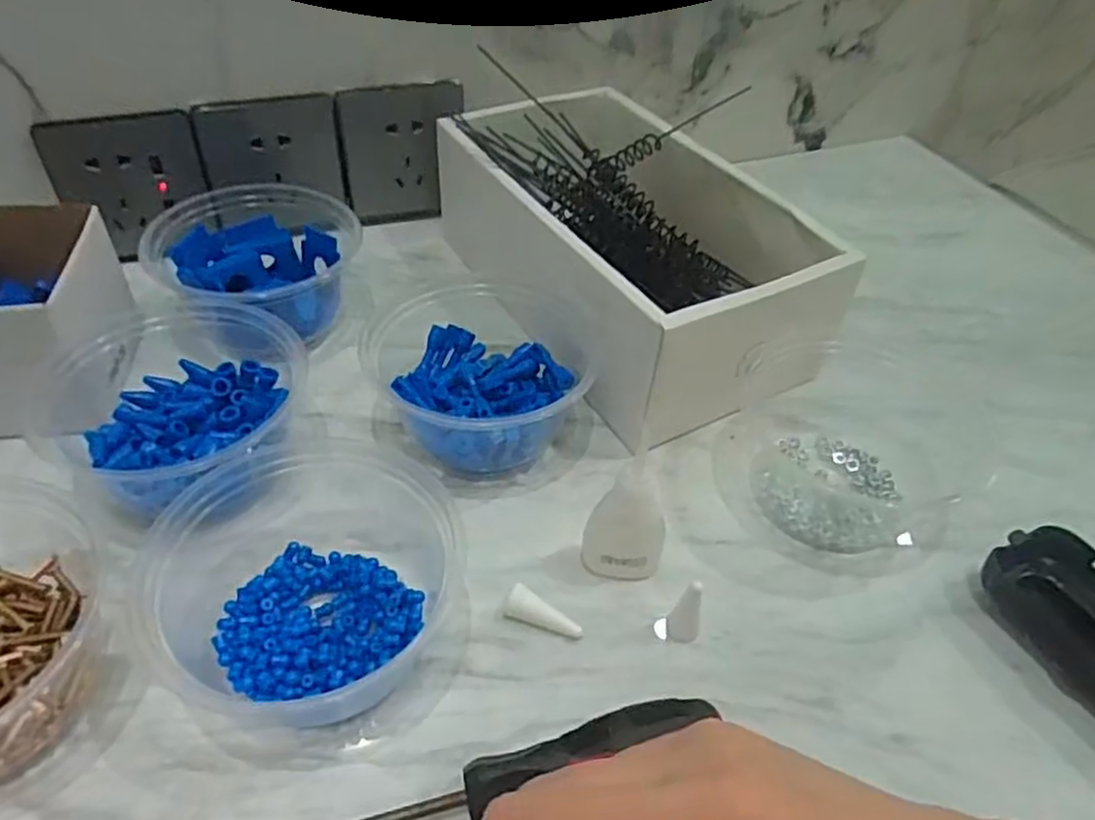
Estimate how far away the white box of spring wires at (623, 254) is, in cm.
46.4
